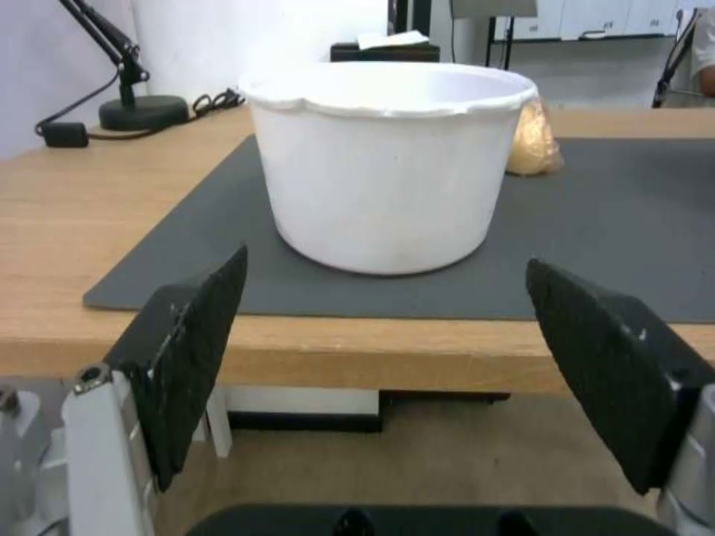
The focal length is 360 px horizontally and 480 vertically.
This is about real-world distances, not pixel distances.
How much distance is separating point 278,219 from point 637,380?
25.0 cm

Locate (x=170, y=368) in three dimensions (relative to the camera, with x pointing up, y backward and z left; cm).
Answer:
(-1.7, -8.1, 4.2)

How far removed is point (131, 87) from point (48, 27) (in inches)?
10.76

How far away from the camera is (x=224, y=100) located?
762mm

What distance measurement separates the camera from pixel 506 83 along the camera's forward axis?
0.30 m

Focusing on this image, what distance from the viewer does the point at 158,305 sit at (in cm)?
9.2

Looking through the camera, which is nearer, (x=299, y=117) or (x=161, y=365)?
(x=161, y=365)

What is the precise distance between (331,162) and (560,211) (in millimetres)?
254

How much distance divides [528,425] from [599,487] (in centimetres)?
21.7

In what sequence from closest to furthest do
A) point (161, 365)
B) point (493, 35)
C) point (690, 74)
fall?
point (161, 365) < point (690, 74) < point (493, 35)

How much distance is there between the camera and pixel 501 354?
0.22 m

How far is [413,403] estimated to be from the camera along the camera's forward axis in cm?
122.7

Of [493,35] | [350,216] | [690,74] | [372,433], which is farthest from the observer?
[493,35]

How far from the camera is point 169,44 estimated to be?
0.78 m

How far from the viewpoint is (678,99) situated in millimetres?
1859

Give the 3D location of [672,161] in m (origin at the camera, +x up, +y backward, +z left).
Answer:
(0.106, -0.477, -0.419)

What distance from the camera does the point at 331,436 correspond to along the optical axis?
3.729 feet

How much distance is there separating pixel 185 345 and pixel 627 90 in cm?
373.1

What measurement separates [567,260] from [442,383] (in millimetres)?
141

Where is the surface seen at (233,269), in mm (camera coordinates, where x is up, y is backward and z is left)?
(0, -118, 40)

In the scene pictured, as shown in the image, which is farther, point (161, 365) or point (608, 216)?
point (608, 216)

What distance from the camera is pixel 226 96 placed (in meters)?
0.77
